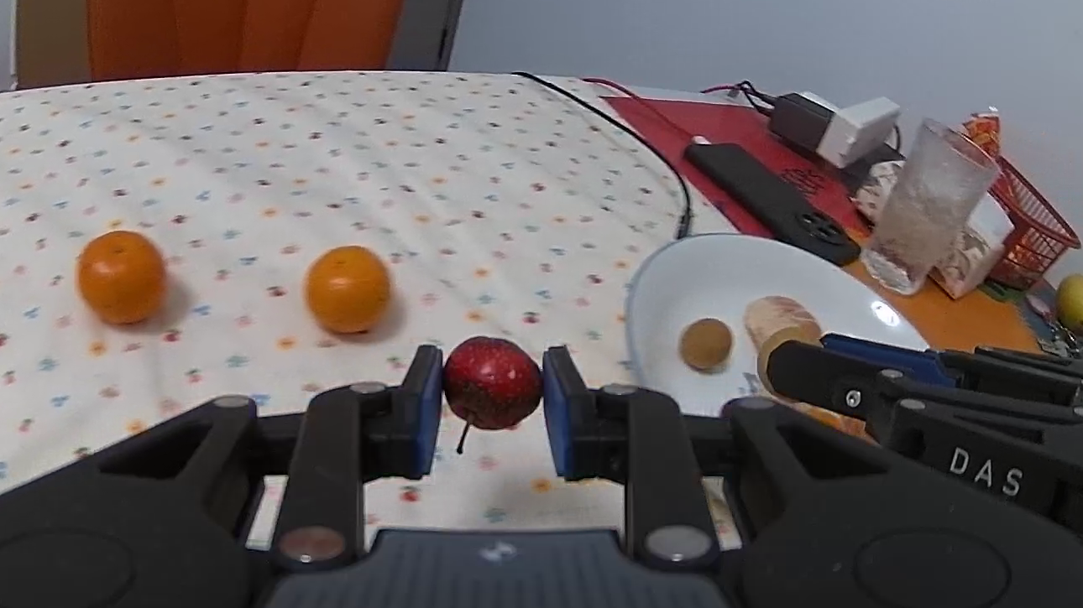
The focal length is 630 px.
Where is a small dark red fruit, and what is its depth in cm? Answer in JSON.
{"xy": [492, 381], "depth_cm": 14.2}
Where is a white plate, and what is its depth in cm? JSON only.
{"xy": [715, 276], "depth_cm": 33.5}
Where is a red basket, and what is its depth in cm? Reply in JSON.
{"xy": [1023, 261], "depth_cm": 47.0}
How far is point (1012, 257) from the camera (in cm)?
46.8
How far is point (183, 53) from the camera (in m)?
0.860
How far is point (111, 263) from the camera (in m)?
0.229
